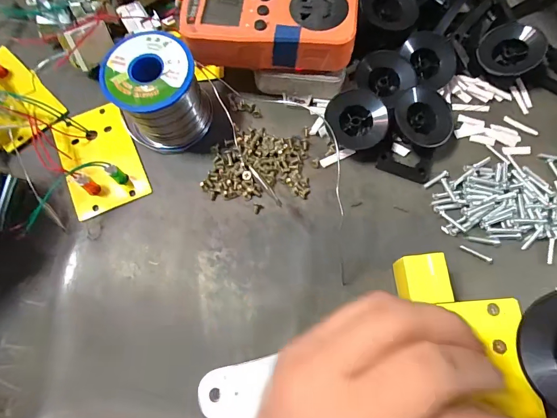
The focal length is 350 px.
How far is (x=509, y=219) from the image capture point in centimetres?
26.5

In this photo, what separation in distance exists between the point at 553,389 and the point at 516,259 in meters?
0.143

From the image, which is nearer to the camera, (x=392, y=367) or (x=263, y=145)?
(x=392, y=367)

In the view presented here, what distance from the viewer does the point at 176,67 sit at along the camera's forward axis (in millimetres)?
246

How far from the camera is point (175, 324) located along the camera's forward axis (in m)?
0.247

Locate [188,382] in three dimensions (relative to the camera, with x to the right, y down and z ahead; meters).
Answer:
(-0.060, 0.116, 0.235)

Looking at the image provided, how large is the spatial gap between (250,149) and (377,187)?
107 mm

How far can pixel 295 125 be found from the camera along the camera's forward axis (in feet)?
0.980

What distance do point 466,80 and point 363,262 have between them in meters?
0.186

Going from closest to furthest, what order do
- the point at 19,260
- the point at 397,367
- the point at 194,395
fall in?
the point at 397,367, the point at 194,395, the point at 19,260

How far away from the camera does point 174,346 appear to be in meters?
0.242

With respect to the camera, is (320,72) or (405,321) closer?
(405,321)

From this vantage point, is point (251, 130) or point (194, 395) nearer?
point (194, 395)

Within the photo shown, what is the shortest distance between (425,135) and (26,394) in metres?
0.339

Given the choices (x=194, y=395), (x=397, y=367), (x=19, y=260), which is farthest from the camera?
(x=19, y=260)

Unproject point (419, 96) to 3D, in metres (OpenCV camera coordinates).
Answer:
(0.110, -0.087, 0.273)

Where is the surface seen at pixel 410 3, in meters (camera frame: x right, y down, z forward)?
(0.110, -0.171, 0.291)

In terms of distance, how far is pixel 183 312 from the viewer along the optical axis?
0.819 feet

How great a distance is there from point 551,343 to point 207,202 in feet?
0.742

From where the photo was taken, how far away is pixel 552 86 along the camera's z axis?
0.304m

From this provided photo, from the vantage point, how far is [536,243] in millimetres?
260

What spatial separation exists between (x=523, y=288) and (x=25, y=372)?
358mm

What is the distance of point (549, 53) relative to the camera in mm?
310
